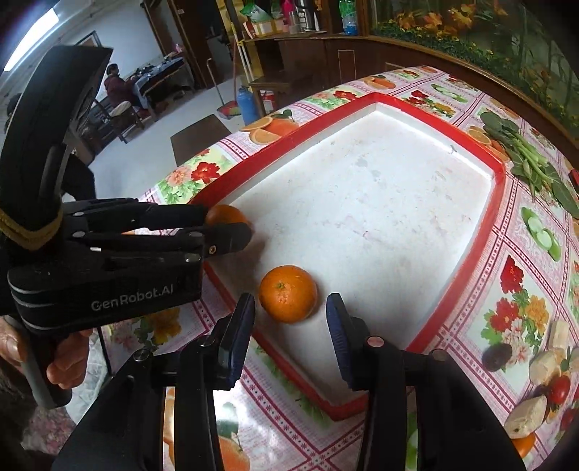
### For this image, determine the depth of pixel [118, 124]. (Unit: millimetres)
approx. 2302 mm

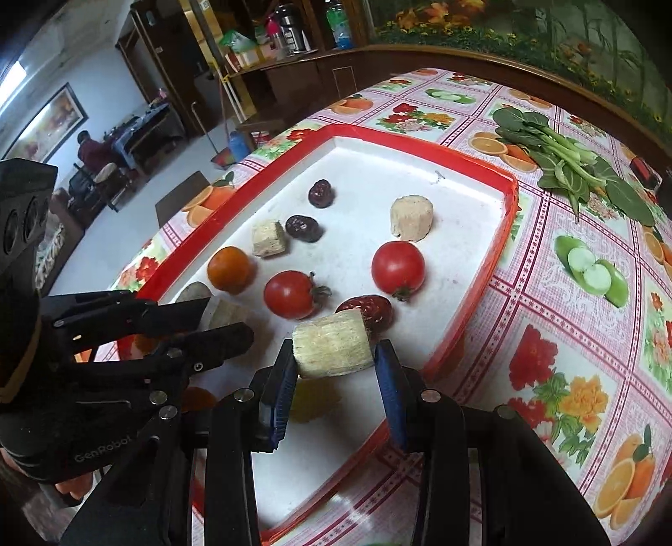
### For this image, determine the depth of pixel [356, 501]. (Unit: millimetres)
approx. 98 mm

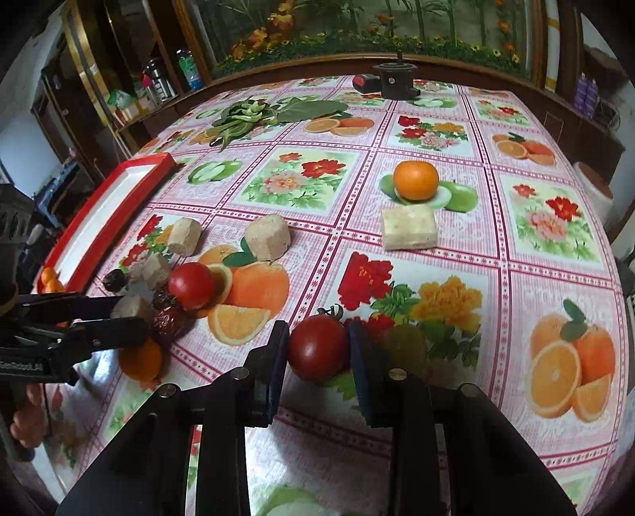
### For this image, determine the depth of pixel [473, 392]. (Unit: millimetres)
approx. 62 mm

